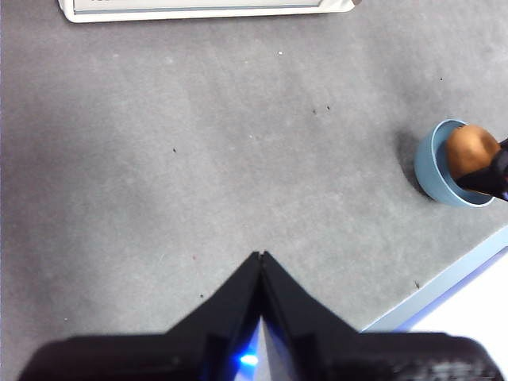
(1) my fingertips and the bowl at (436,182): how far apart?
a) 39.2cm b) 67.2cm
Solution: a
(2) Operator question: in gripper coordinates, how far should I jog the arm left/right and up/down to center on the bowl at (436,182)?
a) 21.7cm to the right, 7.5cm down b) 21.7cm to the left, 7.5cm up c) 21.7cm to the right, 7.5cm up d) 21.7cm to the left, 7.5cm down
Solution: a
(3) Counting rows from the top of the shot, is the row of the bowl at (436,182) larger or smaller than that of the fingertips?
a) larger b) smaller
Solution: b
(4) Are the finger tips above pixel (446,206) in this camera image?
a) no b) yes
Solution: a
